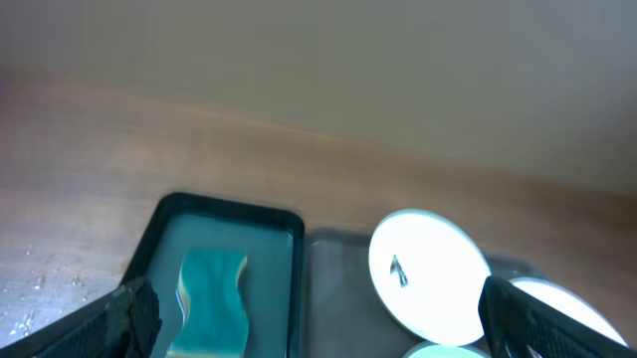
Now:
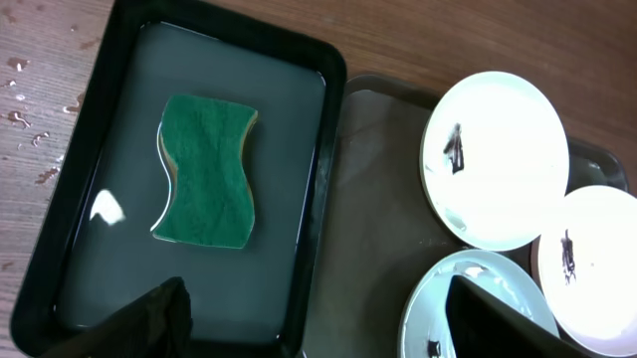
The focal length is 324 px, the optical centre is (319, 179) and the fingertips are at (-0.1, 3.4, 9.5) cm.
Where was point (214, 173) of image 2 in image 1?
[218, 299]
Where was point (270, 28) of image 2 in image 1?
[251, 206]
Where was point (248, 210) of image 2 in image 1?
[243, 324]
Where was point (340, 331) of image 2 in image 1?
out of view
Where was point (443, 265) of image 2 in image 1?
[409, 355]
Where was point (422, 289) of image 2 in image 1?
out of view
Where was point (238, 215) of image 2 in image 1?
[236, 328]
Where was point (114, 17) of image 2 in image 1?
[157, 212]
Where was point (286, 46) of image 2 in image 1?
[262, 216]
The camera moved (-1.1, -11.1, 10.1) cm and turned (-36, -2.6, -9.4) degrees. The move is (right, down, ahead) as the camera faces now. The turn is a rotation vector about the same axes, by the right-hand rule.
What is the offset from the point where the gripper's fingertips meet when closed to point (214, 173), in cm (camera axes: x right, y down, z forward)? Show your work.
Same point in image 1: (218, 299)
Lens distortion: small
Corrected for the turn = (218, 299) rotated by (36, 2.6, 9.4) degrees = (235, 72)
Disparity in y = 72 - 173 = -101 px
Pixels from centre = 72 - 179 = -107 px
Depth = (focal length × move down - pixels from centre × move ahead) / disparity = (324 × (-11.1) - (-107) × 10.1) / (-101) = (-3596.4 - (-1080.7)) / (-101) = -2515.7 / (-101) = 24.9 cm
Right of the camera = (x - centre x) × depth / focal length = (214 - 319) × 24.9 / 324 = -8.1 cm
Down from the camera = (y - centre y) × depth / focal length = (173 - 179) × 24.9 / 324 = -0.5 cm
From the fingertips = (right, down, depth) - fingertips = (-8.1, -0.5, 24.9) - (-0.1, 3.4, 9.5) = (-8.0, -3.9, 15.4) cm
Between the fingers? no
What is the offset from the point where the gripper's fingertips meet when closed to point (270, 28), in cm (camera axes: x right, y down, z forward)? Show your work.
Same point in image 1: (251, 206)
Lens distortion: small
Corrected for the turn = (251, 206) rotated by (36, 2.6, 9.4) degrees = (271, -29)
Disparity in y = -29 - 28 = -57 px
Pixels from centre = -29 - 179 = -208 px
Depth = (focal length × move down - pixels from centre × move ahead) / disparity = (324 × (-11.1) - (-208) × 10.1) / (-57) = (-3596.4 - (-2100.8)) / (-57) = -1495.6 / (-57) = 26.2 cm
Right of the camera = (x - centre x) × depth / focal length = (270 - 319) × 26.2 / 324 = -4.0 cm
Down from the camera = (y - centre y) × depth / focal length = (28 - 179) × 26.2 / 324 = -12.2 cm
From the fingertips = (right, down, depth) - fingertips = (-4.0, -12.2, 26.2) - (-0.1, 3.4, 9.5) = (-3.9, -15.6, 16.7) cm
Between the fingers? no
